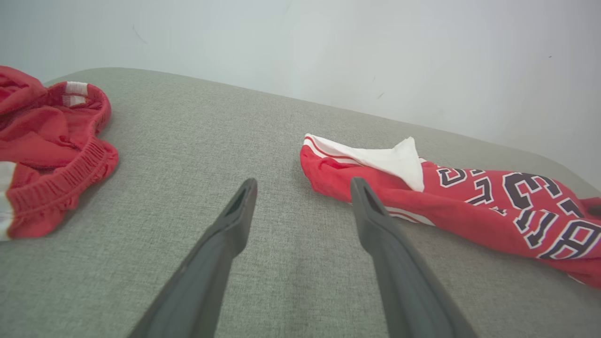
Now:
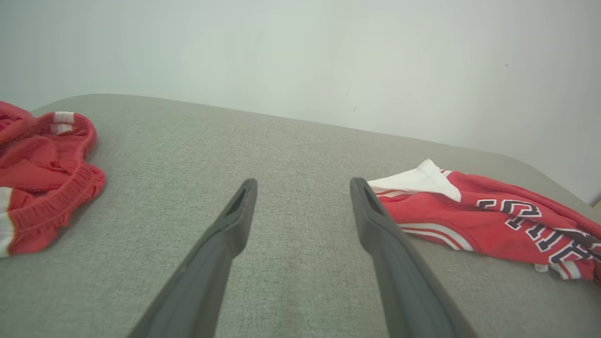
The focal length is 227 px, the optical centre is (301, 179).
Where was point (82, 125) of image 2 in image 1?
[96, 98]
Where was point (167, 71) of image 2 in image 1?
[186, 46]
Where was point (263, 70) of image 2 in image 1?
[286, 49]
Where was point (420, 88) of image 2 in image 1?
[455, 77]
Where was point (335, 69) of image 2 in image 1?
[364, 51]
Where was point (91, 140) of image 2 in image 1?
[104, 114]
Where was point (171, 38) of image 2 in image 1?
[191, 10]
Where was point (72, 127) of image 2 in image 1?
[85, 100]
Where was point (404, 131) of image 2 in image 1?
[433, 123]
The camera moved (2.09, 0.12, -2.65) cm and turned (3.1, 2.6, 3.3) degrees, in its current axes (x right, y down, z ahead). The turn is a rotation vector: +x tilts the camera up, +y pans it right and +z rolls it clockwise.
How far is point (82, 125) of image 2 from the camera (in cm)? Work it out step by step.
Match in image 1: (96, 98)
Lens distortion: too large to triangulate
Depth ≈ 25.3 cm
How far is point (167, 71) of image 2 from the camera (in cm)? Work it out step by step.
Match in image 1: (186, 46)
Lens distortion: small
Without the rotation = (186, 46) rotated by (-3.1, -2.6, -3.3) degrees = (169, 66)
Parallax in y = 66 - 71 = -5 px, too small to triangulate
Depth ≈ 54.4 cm
